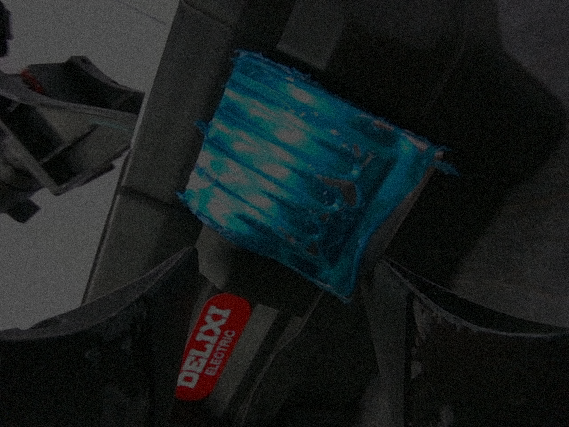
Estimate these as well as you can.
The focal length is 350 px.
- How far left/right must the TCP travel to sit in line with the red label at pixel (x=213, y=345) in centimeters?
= left 3.6
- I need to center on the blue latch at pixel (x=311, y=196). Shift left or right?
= right
